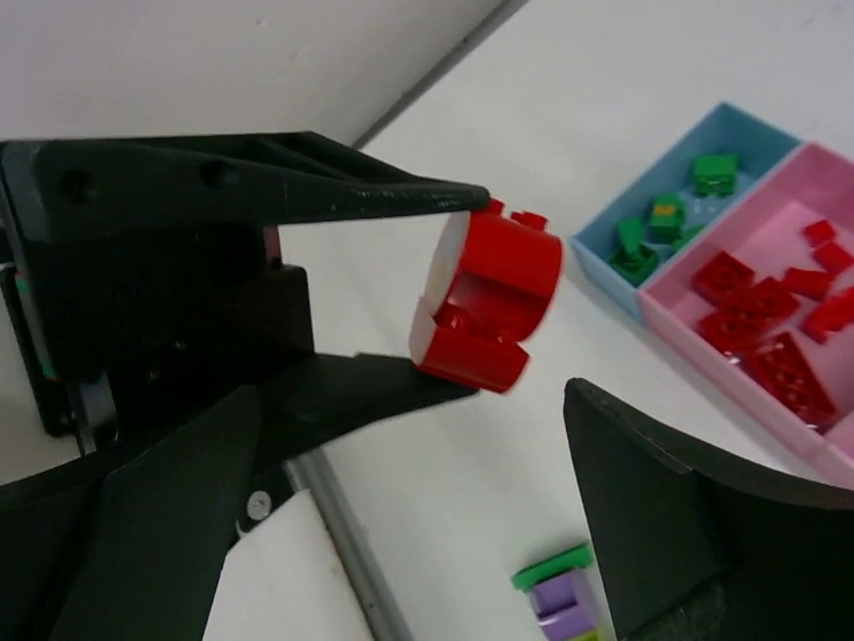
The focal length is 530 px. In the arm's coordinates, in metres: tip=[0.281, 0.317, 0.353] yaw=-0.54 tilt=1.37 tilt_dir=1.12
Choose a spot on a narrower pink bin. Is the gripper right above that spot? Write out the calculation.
Narrower pink bin: pixel (810, 187)
Where the gripper would land: (589, 520)
Offset right in the picture ≈ 0.209 m
Offset up in the picture ≈ 0.225 m
Picture right, in the arm's axes = (cos(yaw), sin(yaw)) = (cos(-0.54), sin(-0.54)) = (0.858, -0.514)
Picture up, in the arm's axes = (-sin(yaw), cos(yaw)) = (0.514, 0.858)
Move = offset right × picture right + offset up × picture up = 0.209 × (0.858, -0.514) + 0.225 × (0.514, 0.858) = (0.295, 0.086) m
Target = tip + move = (0.281, 0.317) + (0.295, 0.086) = (0.576, 0.403) m
Distance to move = √(0.295² + 0.086²) = 0.307 m
Lined up (within 0.02 m)? 0.307 ≥ 0.02, so no
